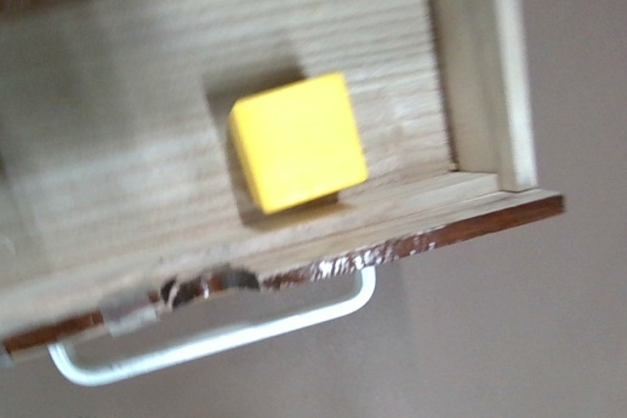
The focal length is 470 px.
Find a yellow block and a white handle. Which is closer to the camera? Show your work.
Yellow block: at (294, 132), depth ≈ 20.2 cm
White handle: at (232, 336), depth ≈ 26.1 cm
Depths: 20.2 < 26.1
Answer: yellow block
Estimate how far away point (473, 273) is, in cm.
41.5
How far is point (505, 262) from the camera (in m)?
0.417
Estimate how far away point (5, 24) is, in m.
0.224
